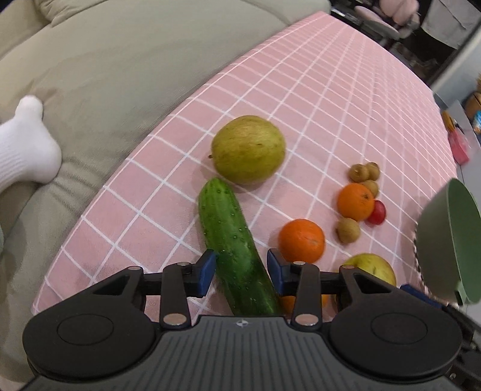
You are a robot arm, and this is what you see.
> Check whether the camera can see a green cucumber. (Y/N)
Y
> Report the depth value at the beige sofa at x=105, y=75. I need it in centimetres. No need to be exact.
about 25 centimeters
